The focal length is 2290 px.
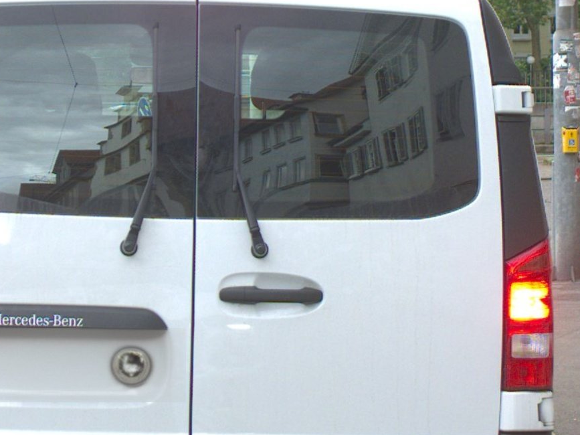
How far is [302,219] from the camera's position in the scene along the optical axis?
5407 millimetres

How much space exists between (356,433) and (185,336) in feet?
1.54

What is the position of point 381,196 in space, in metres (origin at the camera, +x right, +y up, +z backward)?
(0.22, 0.05, -5.53)

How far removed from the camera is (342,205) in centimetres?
550

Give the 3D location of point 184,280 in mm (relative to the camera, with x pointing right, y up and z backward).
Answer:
(-250, -149, -5437)

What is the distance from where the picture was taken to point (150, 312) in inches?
214

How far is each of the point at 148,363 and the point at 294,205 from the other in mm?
539

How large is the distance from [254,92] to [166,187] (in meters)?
0.31

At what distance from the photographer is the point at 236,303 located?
5410 millimetres

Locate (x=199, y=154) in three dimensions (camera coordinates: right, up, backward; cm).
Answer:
(-22, 15, -549)

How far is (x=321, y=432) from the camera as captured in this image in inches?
216

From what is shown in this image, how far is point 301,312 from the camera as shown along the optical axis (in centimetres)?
545

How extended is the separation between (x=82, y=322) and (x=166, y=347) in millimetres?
207

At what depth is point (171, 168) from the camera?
546 cm

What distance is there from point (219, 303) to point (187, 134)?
1.33ft

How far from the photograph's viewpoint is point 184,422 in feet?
17.9

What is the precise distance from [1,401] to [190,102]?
841 mm

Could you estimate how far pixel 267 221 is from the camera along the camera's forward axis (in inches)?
214
